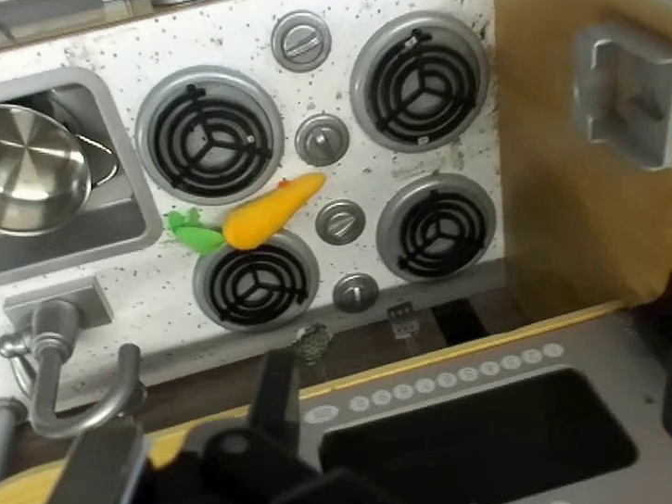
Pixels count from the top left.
Is the burner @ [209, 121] lost if only the left half of the frame is kept?
No.
To tow the burner toward the nearer side edge of the picture, do you pull it right?
No.
If you read the image row by row starting at the bottom edge, which of the burner or the orange-yellow carrot plush toy comes up first?
The orange-yellow carrot plush toy.
Laying a cloth over one half of the frame, left or right, which half leaves the shiny silver pot @ [7, 161] uncovered?
Right.
If you slide a card upward over the picture from the bottom, which of the orange-yellow carrot plush toy or the burner disappears later?
The burner.
